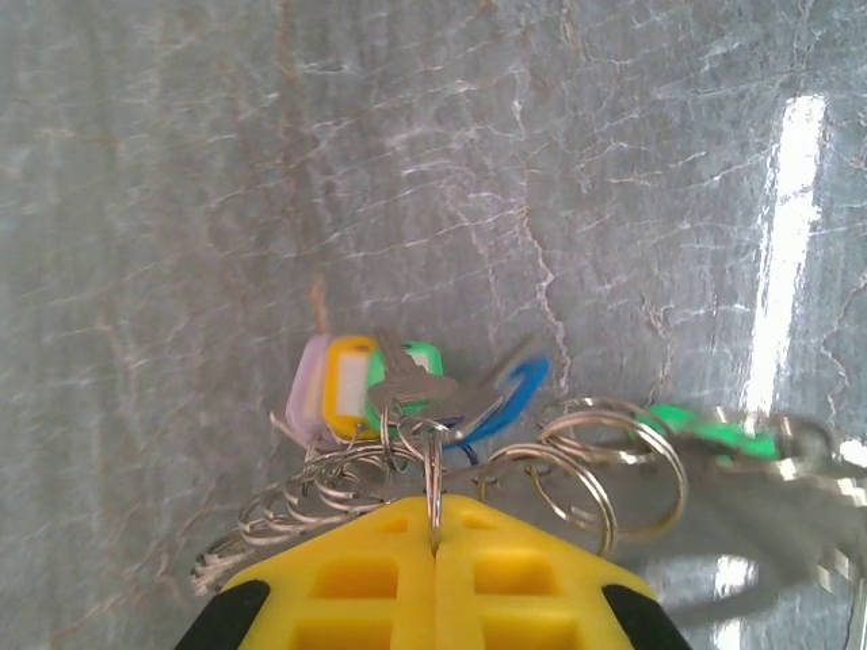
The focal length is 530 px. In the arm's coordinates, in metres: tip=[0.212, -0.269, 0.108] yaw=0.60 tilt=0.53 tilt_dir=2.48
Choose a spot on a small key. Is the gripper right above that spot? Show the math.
Small key: at (408, 373)
Where the gripper would land: (485, 438)
Gap right in the picture ~ -0.022 m
Gap up in the picture ~ 0.023 m
Picture right, in the arm's axes = (cos(yaw), sin(yaw)) = (cos(0.60), sin(0.60)) = (0.825, 0.565)
Picture up, in the arm's axes = (-sin(yaw), cos(yaw)) = (-0.565, 0.825)
Move = gap right * picture right + gap up * picture up = -0.022 * (0.825, 0.565) + 0.023 * (-0.565, 0.825) = (-0.031, 0.007) m
New position = tip + move = (0.212, -0.269) + (-0.031, 0.007) = (0.181, -0.262) m
Distance to move = sqrt((-0.031)**2 + 0.007**2) = 0.032 m
Lined up (within 0.02 m)? 0.032 >= 0.02, so no
